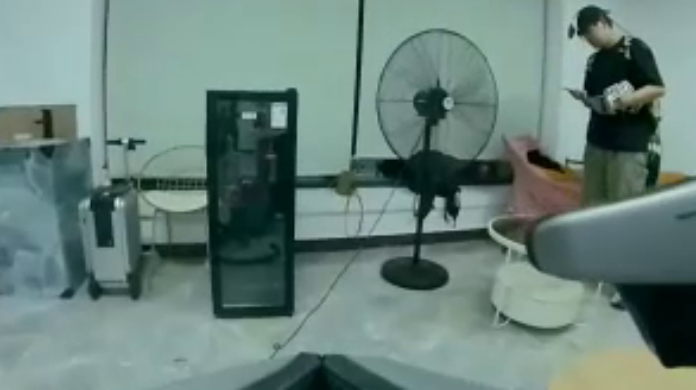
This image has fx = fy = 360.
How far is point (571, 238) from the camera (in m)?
0.12
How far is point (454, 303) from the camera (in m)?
1.79
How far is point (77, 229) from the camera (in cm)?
177.5
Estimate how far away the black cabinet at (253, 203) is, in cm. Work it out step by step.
True size ≈ 37.9 cm
Opposite edges: (207, 203), (293, 203)
Size in pixels = 293 − 207 = 86 px
Distance = focal length × true size ÷ size in pixels = 360 × 37.9 ÷ 86 = 158.7 cm
